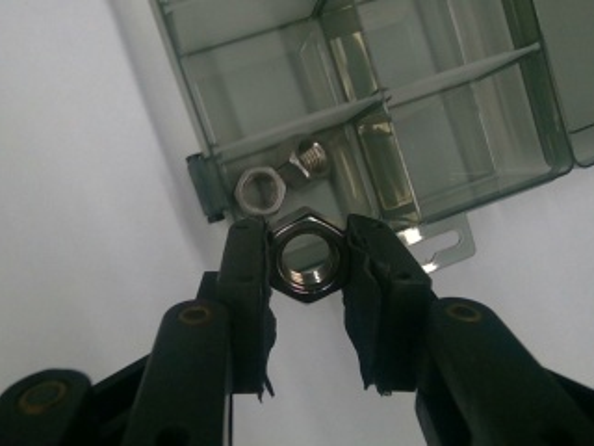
1. From where this photo was taken, how far away is the surface at (552, 350) (cm)?
21.2 centimetres
2. From where this photo was taken, how far away is the surface at (238, 184) (cm)?
16.6 centimetres
3. The surface at (563, 277) and the surface at (129, 251): which is further from the camera?
the surface at (563, 277)
